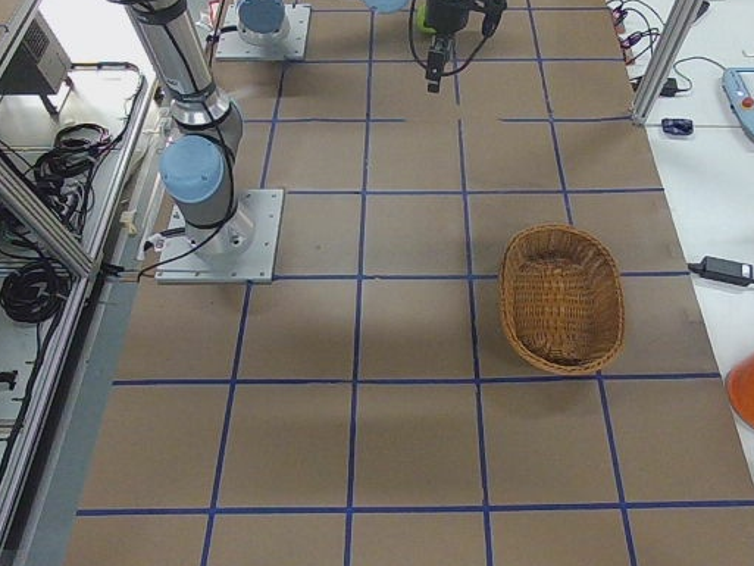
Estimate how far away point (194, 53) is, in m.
0.962
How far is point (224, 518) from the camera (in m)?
0.942
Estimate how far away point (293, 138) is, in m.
1.392
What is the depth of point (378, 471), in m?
0.981
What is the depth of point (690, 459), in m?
0.983
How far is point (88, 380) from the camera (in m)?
1.925
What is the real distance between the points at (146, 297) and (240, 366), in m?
0.274
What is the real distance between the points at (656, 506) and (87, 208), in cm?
217.9
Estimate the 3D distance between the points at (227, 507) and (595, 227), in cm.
96.4
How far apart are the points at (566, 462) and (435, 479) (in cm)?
24.0
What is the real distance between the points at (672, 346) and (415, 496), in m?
0.593
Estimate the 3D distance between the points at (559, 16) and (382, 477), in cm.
144.2
